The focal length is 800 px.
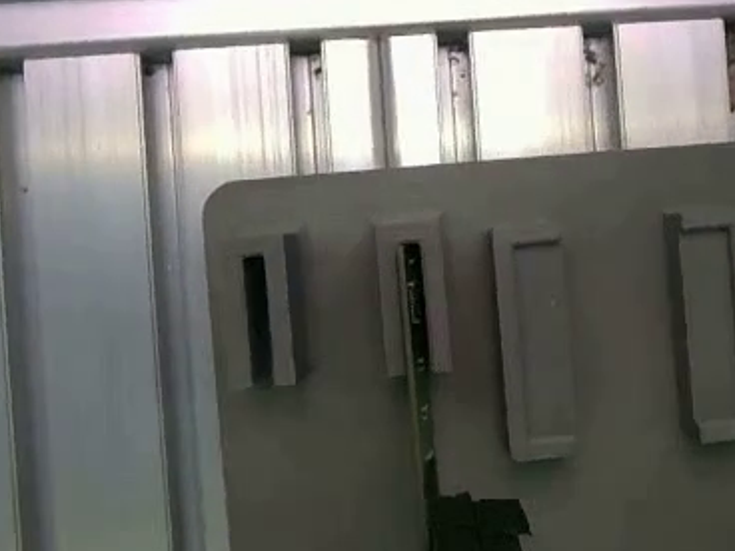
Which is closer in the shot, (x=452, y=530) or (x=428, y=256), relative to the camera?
(x=452, y=530)

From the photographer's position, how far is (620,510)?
207mm

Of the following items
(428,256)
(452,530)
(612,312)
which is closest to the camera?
(452,530)

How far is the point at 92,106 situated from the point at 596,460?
6.40 inches

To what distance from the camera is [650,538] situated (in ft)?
0.679

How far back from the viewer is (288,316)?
18.4 centimetres

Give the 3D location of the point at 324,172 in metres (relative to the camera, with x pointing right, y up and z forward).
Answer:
(-0.011, 0.027, 0.206)

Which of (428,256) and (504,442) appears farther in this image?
(504,442)

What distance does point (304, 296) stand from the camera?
0.206 meters

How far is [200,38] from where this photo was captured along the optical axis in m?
0.213

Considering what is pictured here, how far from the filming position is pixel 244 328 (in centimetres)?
18.5

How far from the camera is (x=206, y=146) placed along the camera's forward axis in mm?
213

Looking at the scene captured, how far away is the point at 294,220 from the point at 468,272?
47 millimetres

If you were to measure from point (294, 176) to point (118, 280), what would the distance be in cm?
5.5

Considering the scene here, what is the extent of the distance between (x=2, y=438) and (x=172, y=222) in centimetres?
7.2

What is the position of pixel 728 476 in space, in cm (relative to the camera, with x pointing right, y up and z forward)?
(9.5, -5.3, 20.5)

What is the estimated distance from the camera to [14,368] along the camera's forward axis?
21.8cm

